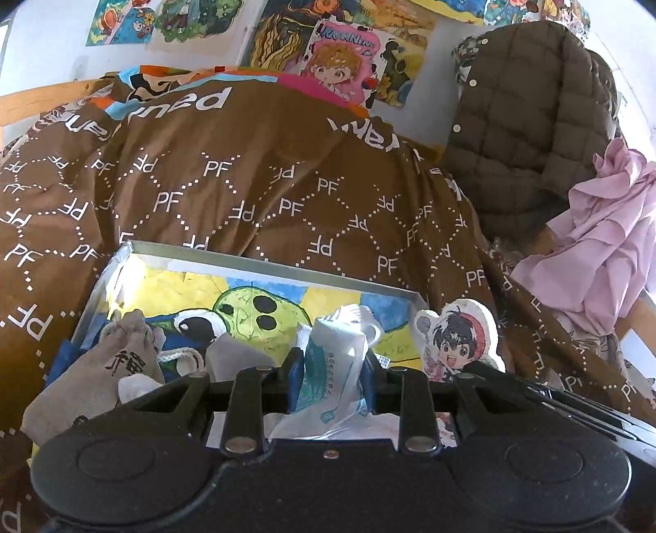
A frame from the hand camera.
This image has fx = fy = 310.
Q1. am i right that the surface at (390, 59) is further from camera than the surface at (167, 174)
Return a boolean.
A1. true

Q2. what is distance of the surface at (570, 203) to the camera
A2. 18.6 inches

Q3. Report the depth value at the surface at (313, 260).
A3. 15.4 inches

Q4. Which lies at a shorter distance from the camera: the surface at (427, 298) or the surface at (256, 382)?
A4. the surface at (256, 382)

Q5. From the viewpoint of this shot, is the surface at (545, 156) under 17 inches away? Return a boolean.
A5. false

